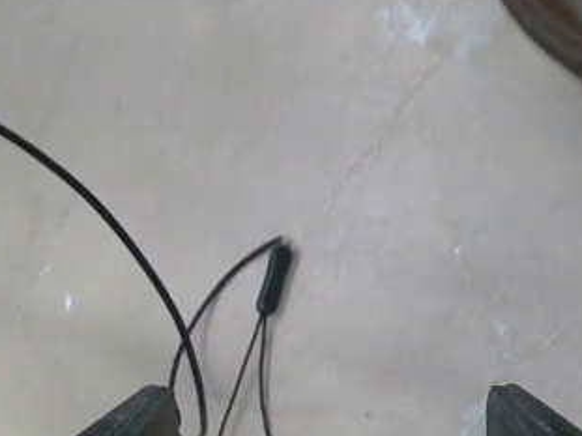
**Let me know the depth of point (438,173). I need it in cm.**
Around 26.5 cm.

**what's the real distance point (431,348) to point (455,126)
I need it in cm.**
Around 7.2 cm.

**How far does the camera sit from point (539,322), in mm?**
Around 236 mm.

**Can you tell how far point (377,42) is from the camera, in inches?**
Around 11.3 in.

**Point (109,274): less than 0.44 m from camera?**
Yep.

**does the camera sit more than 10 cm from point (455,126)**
Yep.

